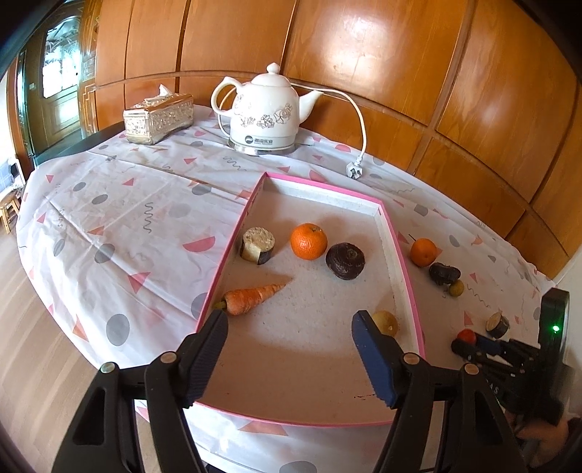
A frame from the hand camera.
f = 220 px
> Not the length, the width: how wide is the dark round fruit near [344, 258]? (in inches)
1.6 in
> Determine whether the carrot or the white teapot is closer to the camera.
The carrot
> Quick one: depth of the dark round fruit near [344, 258]? (in inches)
9.0 in
